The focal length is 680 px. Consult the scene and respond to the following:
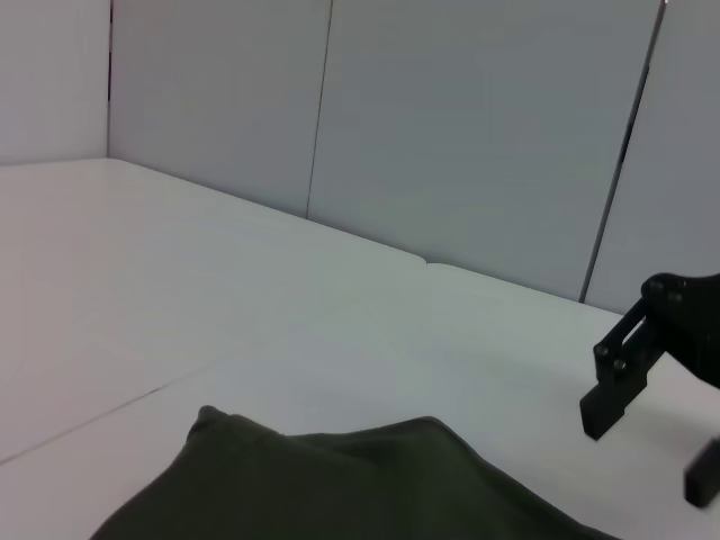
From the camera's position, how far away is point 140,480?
0.377m

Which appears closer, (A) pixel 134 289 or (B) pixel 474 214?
(A) pixel 134 289

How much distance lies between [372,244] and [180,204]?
0.266 metres

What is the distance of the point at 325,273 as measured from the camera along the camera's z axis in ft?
2.420

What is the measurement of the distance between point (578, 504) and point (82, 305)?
16.22 inches

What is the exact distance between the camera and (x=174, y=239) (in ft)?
2.546

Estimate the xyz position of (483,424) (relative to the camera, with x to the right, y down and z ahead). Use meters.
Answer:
(0.092, 0.106, 0.485)

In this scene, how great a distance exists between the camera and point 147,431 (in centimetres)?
42.1

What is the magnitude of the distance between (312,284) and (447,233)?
0.213 m

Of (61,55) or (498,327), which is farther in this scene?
(61,55)

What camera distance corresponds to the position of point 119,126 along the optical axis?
1.086m

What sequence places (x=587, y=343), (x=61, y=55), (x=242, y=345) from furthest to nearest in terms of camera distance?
(x=61, y=55) → (x=587, y=343) → (x=242, y=345)

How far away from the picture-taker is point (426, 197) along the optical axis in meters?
0.837

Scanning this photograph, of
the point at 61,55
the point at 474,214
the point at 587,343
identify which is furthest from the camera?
the point at 61,55

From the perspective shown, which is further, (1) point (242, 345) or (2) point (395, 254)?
(2) point (395, 254)

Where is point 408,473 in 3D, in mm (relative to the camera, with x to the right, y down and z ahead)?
(33, 117, 406)

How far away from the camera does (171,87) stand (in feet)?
3.323

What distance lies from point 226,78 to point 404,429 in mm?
670

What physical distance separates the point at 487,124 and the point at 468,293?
0.642 ft

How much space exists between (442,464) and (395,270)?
382 millimetres

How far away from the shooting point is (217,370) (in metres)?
0.504

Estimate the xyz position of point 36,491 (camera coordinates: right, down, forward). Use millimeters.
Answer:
(-164, 113, 359)

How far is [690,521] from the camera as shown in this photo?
411 millimetres
